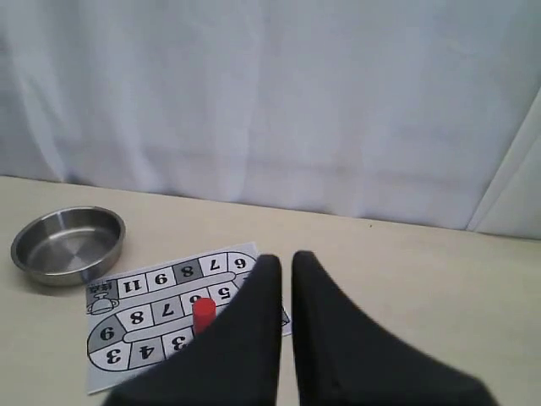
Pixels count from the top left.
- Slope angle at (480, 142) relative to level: 88 degrees
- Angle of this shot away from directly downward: 54 degrees
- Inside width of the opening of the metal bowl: 0.169 meters
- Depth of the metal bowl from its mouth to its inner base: 0.042 meters
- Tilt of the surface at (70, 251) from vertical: 89 degrees
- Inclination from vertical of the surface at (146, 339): 89 degrees
